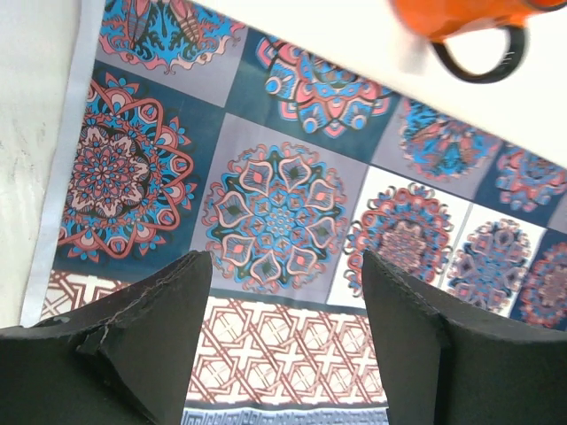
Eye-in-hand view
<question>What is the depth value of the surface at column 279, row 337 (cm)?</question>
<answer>roughly 27.2 cm</answer>
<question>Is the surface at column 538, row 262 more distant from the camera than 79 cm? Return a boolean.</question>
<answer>false</answer>
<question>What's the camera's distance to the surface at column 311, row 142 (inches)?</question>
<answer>roughly 9.6 in</answer>
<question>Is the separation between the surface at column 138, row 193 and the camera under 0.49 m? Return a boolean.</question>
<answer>true</answer>
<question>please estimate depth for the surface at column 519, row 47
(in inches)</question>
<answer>roughly 7.9 in</answer>
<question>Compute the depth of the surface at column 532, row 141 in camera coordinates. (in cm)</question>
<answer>roughly 32.0 cm</answer>
